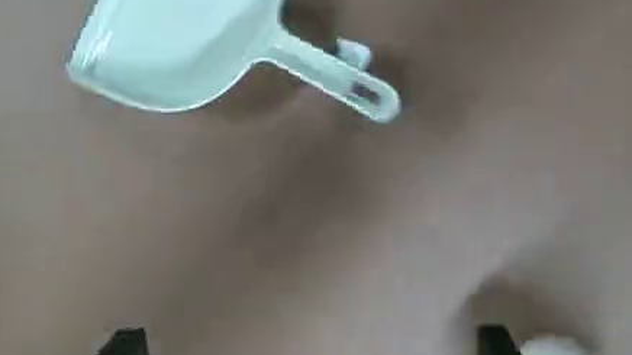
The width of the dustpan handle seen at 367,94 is 31 mm.
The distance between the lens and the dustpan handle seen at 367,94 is 477 mm.
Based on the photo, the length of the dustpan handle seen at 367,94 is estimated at 121 mm.
